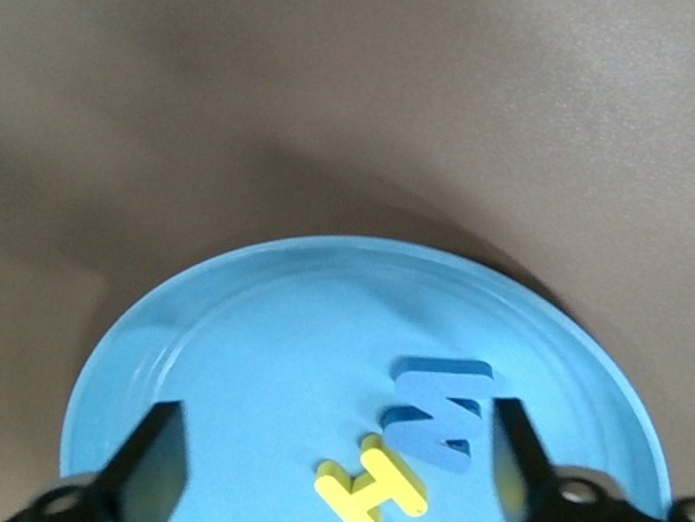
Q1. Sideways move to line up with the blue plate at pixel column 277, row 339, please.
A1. It's 0.9 inches left.

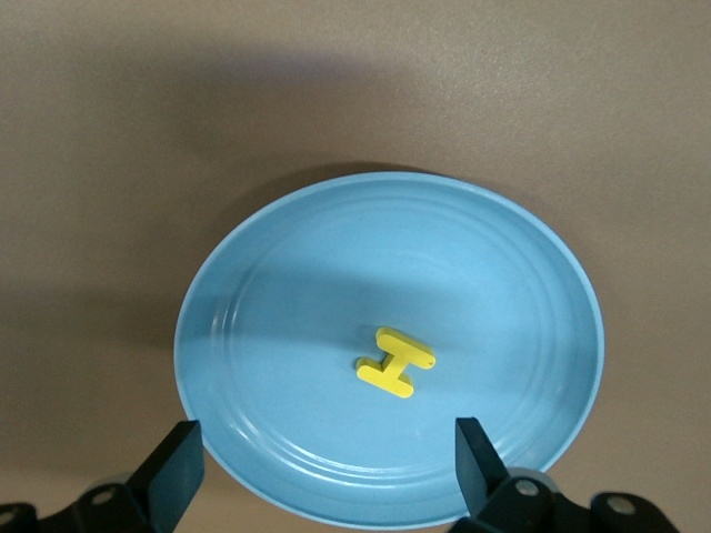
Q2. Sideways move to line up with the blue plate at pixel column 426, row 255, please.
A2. It's 1.7 inches right.

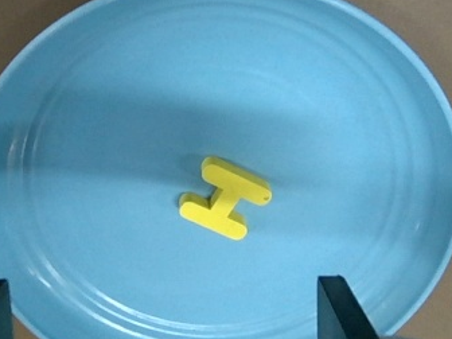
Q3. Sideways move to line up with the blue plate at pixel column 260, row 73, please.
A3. It's 1.4 inches right.

